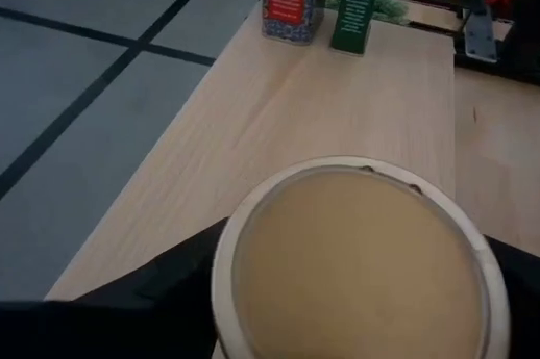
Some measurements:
Operator: What's the remaining forward stroke to the green tin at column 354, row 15?
Robot: approx. 8.2 inches
Operator: To aim at the green tin, where should the TCP go, across and up or down?
Robot: right by 1.1 inches and up by 3.3 inches
Operator: How far must the fingertips go to be at the tan-lidded spice jar?
Robot: approx. 1.1 inches
